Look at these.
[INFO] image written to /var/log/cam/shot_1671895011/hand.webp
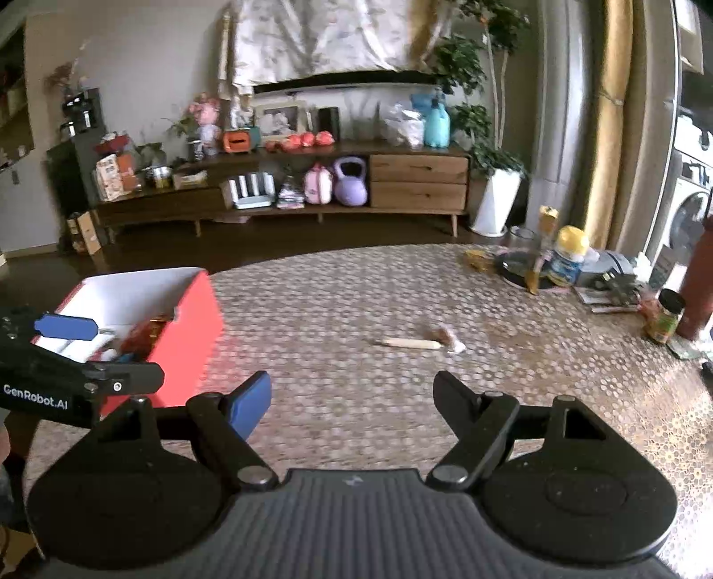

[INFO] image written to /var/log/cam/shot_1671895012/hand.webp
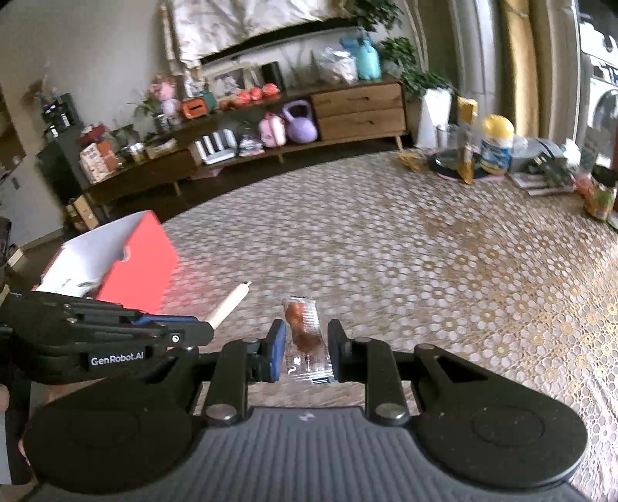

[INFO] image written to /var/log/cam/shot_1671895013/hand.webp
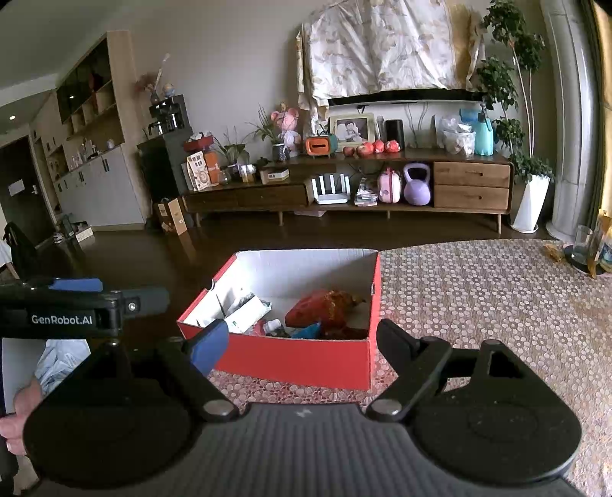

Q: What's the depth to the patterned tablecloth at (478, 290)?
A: Around 48.9 centimeters.
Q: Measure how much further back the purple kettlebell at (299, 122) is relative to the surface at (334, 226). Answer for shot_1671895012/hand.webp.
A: Around 111.4 centimeters.
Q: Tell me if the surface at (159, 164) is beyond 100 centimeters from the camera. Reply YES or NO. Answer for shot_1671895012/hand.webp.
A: YES.
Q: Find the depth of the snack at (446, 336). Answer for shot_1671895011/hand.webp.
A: Around 46.2 centimeters.
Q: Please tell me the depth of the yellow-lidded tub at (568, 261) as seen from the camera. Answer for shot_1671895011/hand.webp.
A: Around 51.7 centimeters.
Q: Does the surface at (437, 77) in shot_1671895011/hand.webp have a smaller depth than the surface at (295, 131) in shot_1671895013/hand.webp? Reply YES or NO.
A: YES.
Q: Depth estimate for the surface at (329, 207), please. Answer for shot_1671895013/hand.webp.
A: Around 196.6 centimeters.
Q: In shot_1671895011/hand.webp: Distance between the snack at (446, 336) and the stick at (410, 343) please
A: Around 5.3 centimeters.
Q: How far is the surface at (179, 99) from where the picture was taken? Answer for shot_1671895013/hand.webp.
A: Around 219.7 centimeters.
